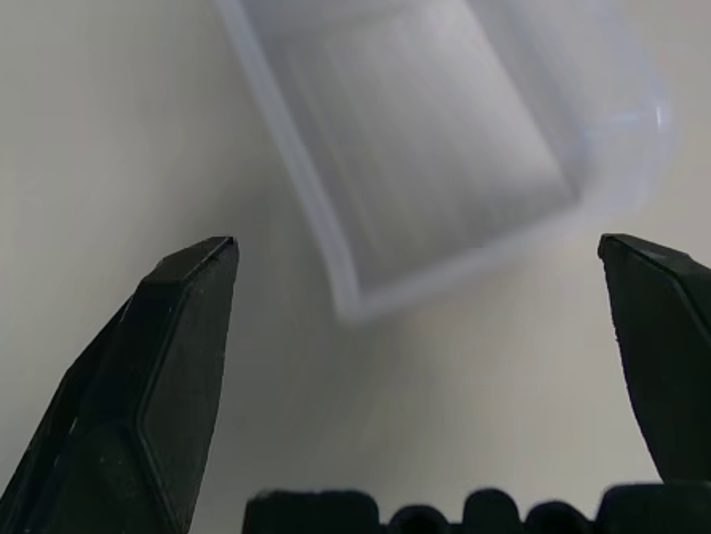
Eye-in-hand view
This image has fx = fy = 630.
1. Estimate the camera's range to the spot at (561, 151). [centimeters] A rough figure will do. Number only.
21
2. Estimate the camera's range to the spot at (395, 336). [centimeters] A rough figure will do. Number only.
20
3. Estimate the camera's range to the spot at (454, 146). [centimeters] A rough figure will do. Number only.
21
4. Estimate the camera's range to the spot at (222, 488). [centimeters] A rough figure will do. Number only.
18
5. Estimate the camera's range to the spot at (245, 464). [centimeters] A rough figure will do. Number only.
19
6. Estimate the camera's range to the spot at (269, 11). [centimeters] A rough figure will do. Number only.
22
